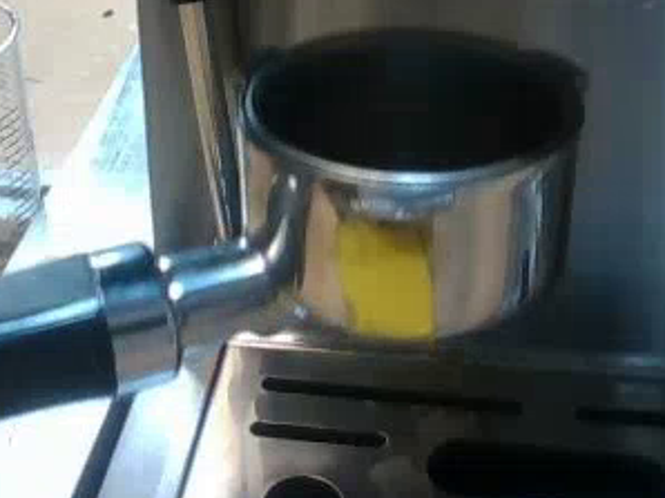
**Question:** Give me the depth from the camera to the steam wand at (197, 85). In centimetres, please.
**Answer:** 32 cm

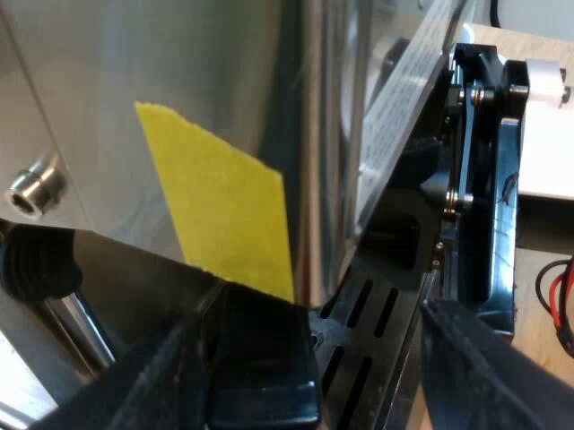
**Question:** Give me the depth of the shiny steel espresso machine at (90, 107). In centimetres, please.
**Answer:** 9 cm

